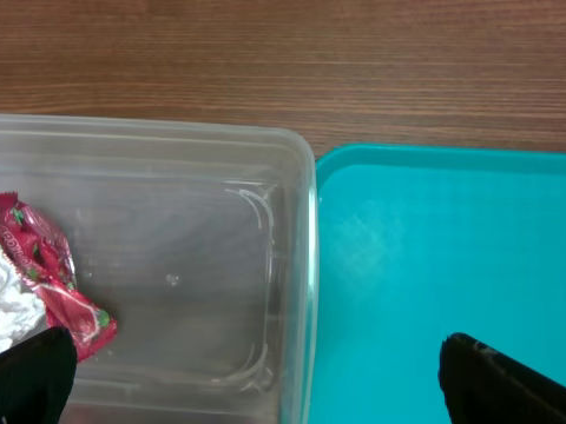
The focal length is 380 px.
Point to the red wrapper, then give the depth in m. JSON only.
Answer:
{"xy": [40, 265], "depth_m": 0.259}

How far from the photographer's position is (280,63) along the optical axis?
32.9 centimetres

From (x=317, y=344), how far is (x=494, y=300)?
141mm

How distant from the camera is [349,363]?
0.973ft

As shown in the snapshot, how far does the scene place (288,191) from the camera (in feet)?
1.00

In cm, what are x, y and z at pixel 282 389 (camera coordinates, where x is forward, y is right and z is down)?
(29.0, -0.1, 13.5)

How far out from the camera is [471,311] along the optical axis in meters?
0.30

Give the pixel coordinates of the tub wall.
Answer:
(293, 236)

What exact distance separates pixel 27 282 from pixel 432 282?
297 mm

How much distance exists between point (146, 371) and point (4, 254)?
0.14 meters

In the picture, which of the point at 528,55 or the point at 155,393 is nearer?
the point at 155,393

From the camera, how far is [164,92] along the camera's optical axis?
0.32 m

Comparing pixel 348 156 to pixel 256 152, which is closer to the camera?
pixel 256 152

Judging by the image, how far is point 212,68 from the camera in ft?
1.07

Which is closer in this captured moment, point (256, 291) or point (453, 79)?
point (256, 291)

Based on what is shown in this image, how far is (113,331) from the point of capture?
0.922 ft

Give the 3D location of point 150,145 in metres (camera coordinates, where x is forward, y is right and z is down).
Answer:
(0.260, -0.092, -0.046)

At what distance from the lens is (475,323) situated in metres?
0.30

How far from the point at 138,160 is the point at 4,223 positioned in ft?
0.34
